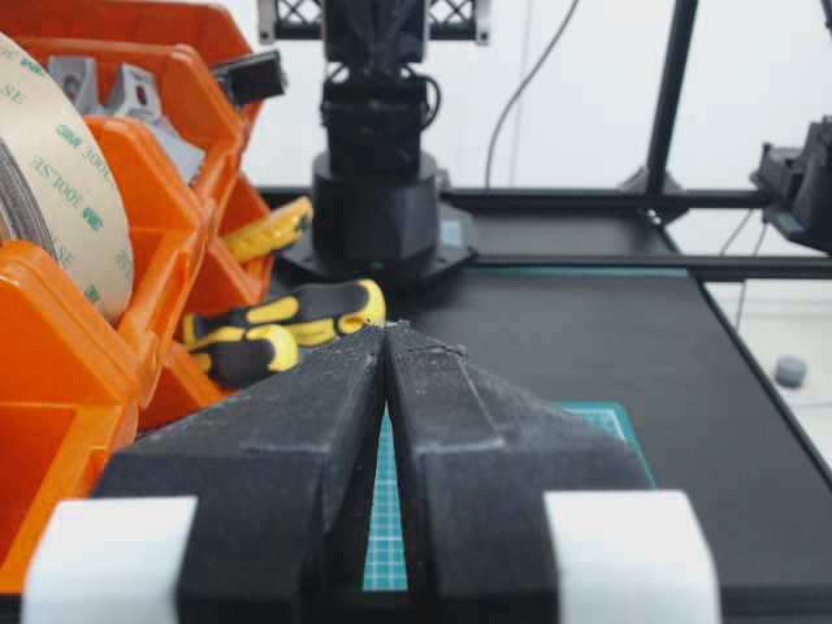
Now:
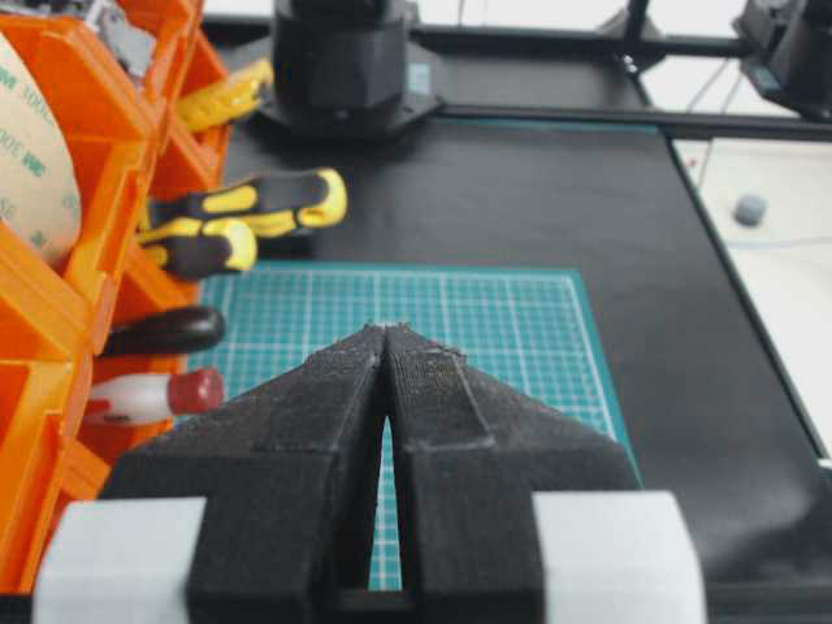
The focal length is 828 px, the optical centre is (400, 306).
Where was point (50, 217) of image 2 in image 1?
[104, 272]
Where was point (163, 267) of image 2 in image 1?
[206, 372]
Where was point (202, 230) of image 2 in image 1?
[245, 335]
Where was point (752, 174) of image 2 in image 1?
[787, 338]
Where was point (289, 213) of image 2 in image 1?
[330, 322]
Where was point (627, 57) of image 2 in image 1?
[651, 211]
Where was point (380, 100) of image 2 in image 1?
[414, 252]
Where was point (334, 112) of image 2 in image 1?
[370, 264]
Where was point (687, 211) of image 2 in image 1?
[725, 345]
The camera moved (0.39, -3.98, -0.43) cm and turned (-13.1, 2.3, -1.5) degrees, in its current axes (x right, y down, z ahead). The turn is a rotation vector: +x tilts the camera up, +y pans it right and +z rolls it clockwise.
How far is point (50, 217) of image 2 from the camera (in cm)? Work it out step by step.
In image 1: (104, 272)
Lens distortion: small
With the camera's turn undone = (104, 272) rotated by (13.1, -2.3, 1.5) degrees = (57, 66)
Disparity in y = 66 - 217 = -151 px
Pixels from centre = 66 - 306 = -240 px
Depth = (focal length * move down - pixels from centre * move ahead) / disparity = (828 * (-3.98) - (-240) * (-0.43)) / (-151) = (-3295.44 - 103.2) / (-151) = -3398.64 / (-151) = 22.5 cm
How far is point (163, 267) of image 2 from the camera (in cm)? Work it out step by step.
In image 1: (206, 372)
Lens distortion: small
With the camera's turn undone = (206, 372) rotated by (13.1, -2.3, 1.5) degrees = (169, 176)
Disparity in y = 176 - 267 = -91 px
Pixels from centre = 176 - 306 = -130 px
Depth = (focal length * move down - pixels from centre * move ahead) / disparity = (828 * (-3.98) - (-130) * (-0.43)) / (-91) = (-3295.44 - 55.9) / (-91) = -3351.34 / (-91) = 36.8 cm
